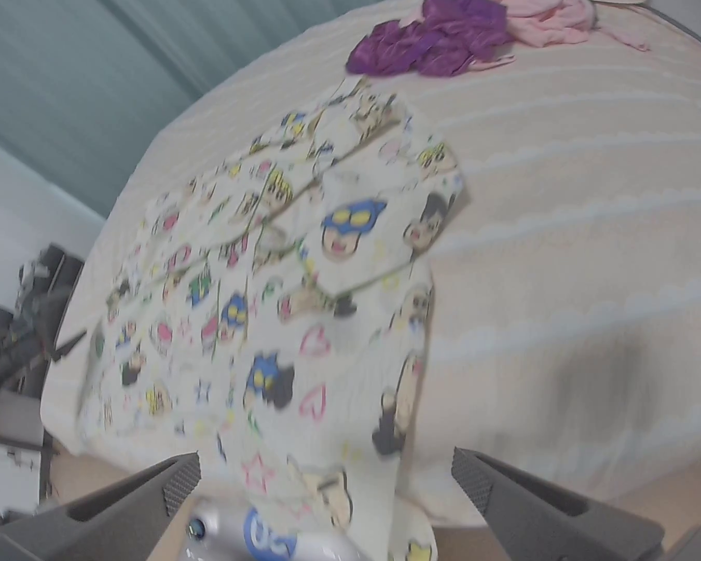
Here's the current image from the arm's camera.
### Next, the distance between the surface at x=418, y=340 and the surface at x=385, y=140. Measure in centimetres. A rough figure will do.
22 cm

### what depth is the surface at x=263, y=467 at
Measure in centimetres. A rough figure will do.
15 cm

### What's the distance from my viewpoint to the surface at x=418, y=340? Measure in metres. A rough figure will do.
0.16 m

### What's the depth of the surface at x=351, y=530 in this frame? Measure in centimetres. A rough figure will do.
10 cm

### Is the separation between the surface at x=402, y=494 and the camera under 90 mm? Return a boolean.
False

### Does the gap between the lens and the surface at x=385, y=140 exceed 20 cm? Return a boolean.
True

